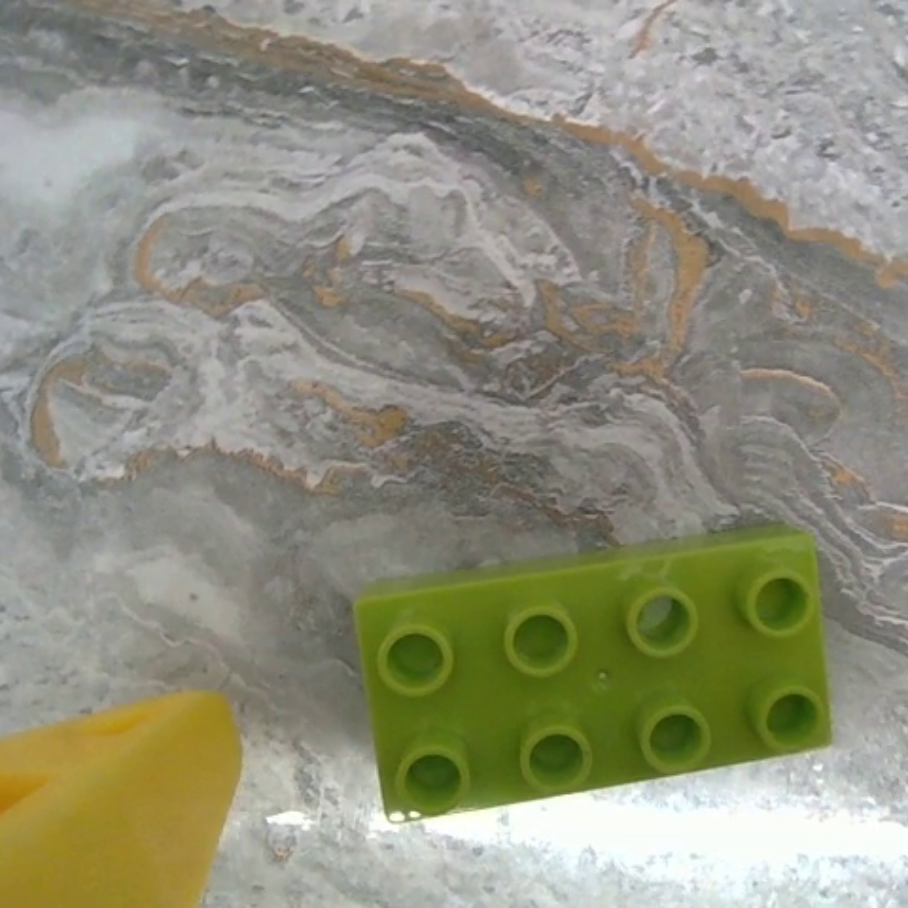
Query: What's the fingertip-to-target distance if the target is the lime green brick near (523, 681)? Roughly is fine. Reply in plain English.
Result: The distance separating the lime green brick from the fingertips is 1 centimetre.
